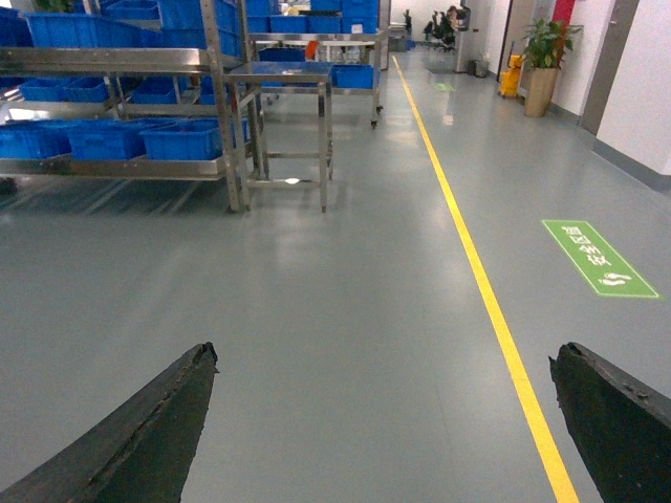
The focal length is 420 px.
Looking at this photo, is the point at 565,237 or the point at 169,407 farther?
the point at 565,237

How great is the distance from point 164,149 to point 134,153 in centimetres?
26.2

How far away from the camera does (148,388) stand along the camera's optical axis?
81 mm

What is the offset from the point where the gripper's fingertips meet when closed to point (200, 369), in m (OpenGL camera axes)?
(-0.039, 0.000, 0.012)

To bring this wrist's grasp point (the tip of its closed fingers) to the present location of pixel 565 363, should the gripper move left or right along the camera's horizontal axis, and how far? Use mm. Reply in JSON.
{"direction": "right", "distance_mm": 43}

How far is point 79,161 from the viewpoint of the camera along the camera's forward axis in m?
2.256

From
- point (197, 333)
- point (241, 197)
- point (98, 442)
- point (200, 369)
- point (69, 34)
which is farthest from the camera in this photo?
point (241, 197)

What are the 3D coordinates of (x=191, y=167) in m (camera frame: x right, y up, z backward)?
(-0.811, 0.503, -2.244)

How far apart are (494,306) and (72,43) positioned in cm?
230.8

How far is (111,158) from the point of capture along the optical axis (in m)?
2.289

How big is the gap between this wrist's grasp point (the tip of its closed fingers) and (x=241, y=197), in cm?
254.3

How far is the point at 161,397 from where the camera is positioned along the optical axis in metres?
0.077

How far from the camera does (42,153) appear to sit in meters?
2.269

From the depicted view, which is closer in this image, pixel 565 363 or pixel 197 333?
pixel 565 363

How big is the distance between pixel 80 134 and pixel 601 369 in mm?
2710

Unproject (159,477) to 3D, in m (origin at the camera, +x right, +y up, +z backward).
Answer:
(-0.033, -0.039, -0.075)

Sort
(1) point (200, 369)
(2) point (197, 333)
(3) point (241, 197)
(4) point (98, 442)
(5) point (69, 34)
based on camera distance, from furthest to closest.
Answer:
(3) point (241, 197), (5) point (69, 34), (2) point (197, 333), (1) point (200, 369), (4) point (98, 442)

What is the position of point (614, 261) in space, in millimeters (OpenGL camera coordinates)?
(1339, -1, -2066)

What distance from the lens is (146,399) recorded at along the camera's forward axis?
77 millimetres

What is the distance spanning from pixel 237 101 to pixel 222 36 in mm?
476

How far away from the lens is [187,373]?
8.4 centimetres

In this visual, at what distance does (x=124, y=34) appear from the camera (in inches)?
87.69

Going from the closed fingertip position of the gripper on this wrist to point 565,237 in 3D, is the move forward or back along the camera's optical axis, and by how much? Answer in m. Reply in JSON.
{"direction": "forward", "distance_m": 2.179}

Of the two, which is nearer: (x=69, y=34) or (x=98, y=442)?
(x=98, y=442)

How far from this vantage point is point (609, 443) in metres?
0.083

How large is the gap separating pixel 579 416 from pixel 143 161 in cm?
249.0

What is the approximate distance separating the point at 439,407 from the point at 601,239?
1.559 metres
